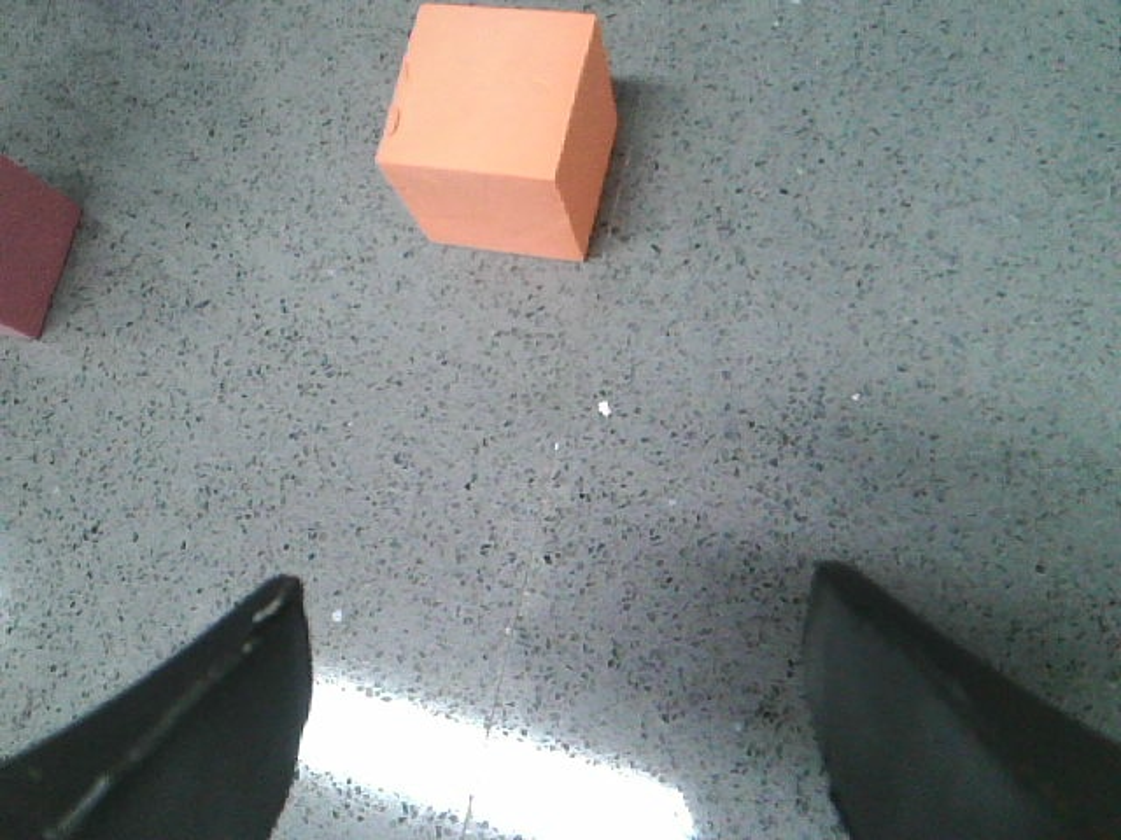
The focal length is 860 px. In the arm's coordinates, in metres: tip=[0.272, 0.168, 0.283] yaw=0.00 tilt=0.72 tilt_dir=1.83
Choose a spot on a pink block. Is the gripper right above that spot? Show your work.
Pink block: pixel (41, 217)
Spot straight below the gripper: (697, 668)
Offset right in the picture ~ -0.240 m
Offset up in the picture ~ 0.176 m
Picture right, in the arm's axes = (cos(yaw), sin(yaw)) = (cos(0.00), sin(0.00)) = (1.000, 0.000)
Picture up, in the arm's axes = (-sin(yaw), cos(yaw)) = (0.000, 1.000)
Move = offset right * picture right + offset up * picture up = -0.240 * (1.000, 0.000) + 0.176 * (0.000, 1.000) = (-0.240, 0.176) m
Target = tip + move = (0.272, 0.168) + (-0.240, 0.176) = (0.032, 0.344) m
Distance to move = sqrt((-0.240)**2 + 0.176**2) = 0.298 m
Lined up (within 0.02 m)? 0.298 >= 0.02, so no
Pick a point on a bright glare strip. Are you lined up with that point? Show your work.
Bright glare strip: pixel (535, 791)
Spot straight below the gripper: (697, 668)
Offset right in the picture ~ -0.053 m
Offset up in the picture ~ -0.035 m
Picture right, in the arm's axes = (cos(yaw), sin(yaw)) = (cos(0.00), sin(0.00)) = (1.000, 0.000)
Picture up, in the arm's axes = (-sin(yaw), cos(yaw)) = (0.000, 1.000)
Move = offset right * picture right + offset up * picture up = -0.053 * (1.000, 0.000) + (-0.035) * (0.000, 1.000) = (-0.053, -0.035) m
Target = tip + move = (0.272, 0.168) + (-0.053, -0.035) = (0.219, 0.133) m
Distance to move = sqrt((-0.053)**2 + (-0.035)**2) = 0.064 m
Lined up (within 0.02 m)? 0.064 >= 0.02, so no
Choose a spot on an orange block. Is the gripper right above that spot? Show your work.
Orange block: pixel (500, 126)
Spot straight below the gripper: (697, 668)
Offset right in the picture ~ -0.043 m
Offset up in the picture ~ 0.162 m
Picture right, in the arm's axes = (cos(yaw), sin(yaw)) = (cos(0.00), sin(0.00)) = (1.000, 0.000)
Picture up, in the arm's axes = (-sin(yaw), cos(yaw)) = (0.000, 1.000)
Move = offset right * picture right + offset up * picture up = -0.043 * (1.000, 0.000) + 0.162 * (0.000, 1.000) = (-0.043, 0.162) m
Target = tip + move = (0.272, 0.168) + (-0.043, 0.162) = (0.229, 0.330) m
Distance to move = sqrt((-0.043)**2 + 0.162**2) = 0.168 m
Lined up (within 0.02 m)? 0.168 >= 0.02, so no
